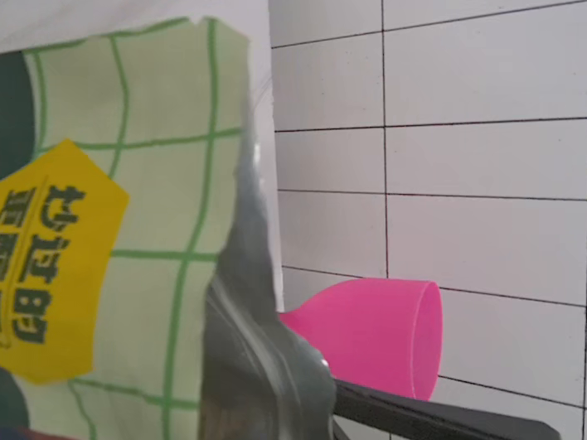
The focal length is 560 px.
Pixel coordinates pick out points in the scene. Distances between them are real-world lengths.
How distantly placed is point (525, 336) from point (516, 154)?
148mm

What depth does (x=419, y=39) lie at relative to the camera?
51.7 cm

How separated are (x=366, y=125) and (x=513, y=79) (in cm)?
13.0

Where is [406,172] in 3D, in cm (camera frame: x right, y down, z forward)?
(10.2, -4.2, 54.2)

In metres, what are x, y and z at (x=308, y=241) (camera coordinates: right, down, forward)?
(0.012, 0.021, 0.601)

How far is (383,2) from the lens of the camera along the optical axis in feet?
1.73

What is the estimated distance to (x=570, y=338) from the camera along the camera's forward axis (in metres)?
0.50

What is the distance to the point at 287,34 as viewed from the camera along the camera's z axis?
57.0 centimetres

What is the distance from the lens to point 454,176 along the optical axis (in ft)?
1.72

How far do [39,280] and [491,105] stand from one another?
1.533 ft

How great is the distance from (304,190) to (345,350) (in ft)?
0.71

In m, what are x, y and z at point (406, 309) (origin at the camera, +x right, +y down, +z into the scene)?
(0.075, 0.057, 0.401)

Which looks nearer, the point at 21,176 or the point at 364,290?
the point at 21,176

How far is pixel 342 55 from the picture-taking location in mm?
550

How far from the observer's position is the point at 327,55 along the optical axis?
0.56 meters

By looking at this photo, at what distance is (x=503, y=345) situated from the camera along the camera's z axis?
529mm

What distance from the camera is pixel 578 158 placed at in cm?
47.7

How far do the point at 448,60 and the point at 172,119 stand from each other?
457 millimetres

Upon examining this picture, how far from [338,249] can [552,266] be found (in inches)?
7.45
